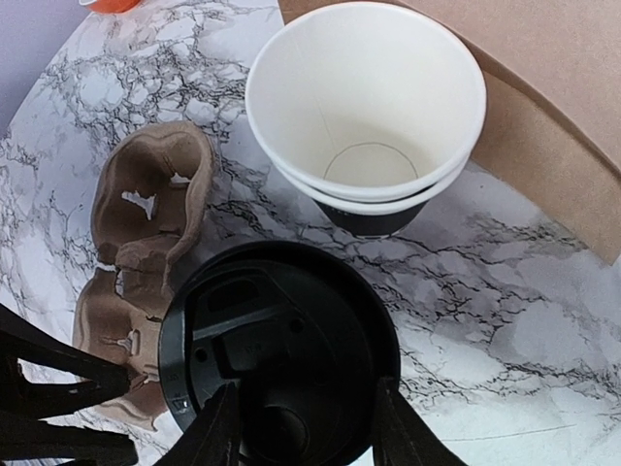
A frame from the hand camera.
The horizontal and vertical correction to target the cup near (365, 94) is 3.2cm to the right and 8.0cm up.
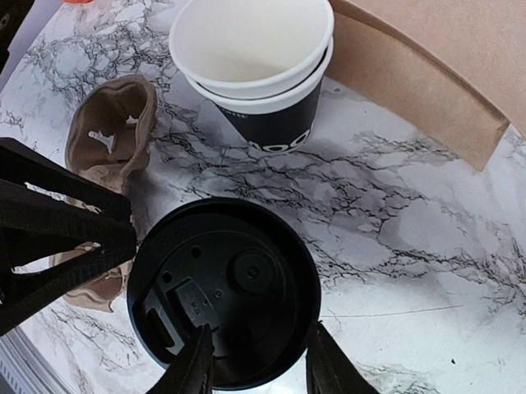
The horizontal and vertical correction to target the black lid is 1.4cm to the left and 1.7cm up.
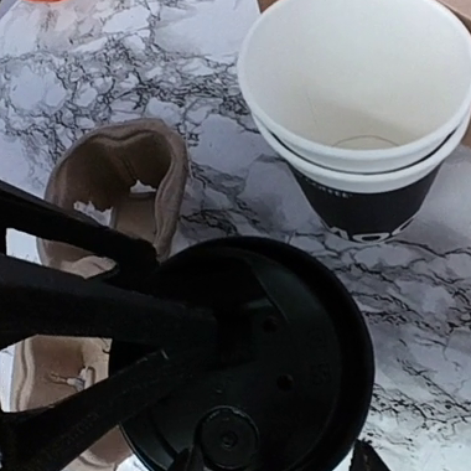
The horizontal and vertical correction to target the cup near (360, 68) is 4.2cm to the right and 8.3cm up.
